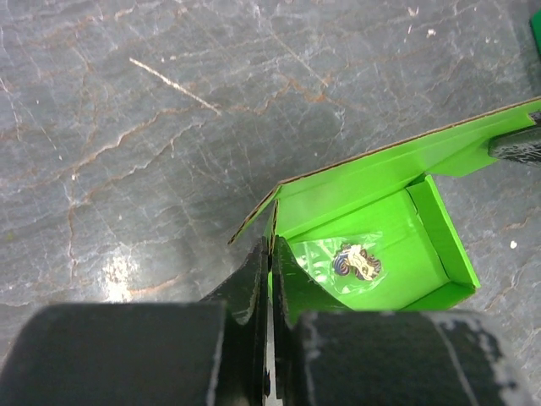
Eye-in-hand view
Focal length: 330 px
<question>I need the depth offset of pixel <367, 64> relative to pixel <166, 74>, please. (in inches)</question>
<answer>1.8</answer>
<question>For this image, is pixel <90, 234> less than 13 inches away from the camera? (Y/N)</question>
<answer>Y</answer>
<question>Pixel <302, 105> is less than 20 inches from camera, true? (Y/N)</question>
<answer>Y</answer>
